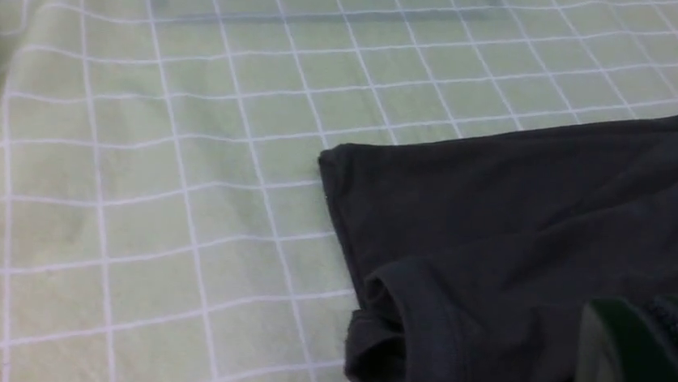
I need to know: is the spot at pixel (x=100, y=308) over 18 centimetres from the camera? Yep.
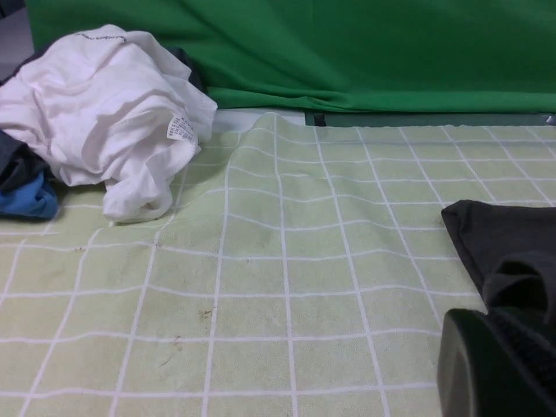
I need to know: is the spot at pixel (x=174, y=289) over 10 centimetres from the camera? Yep.
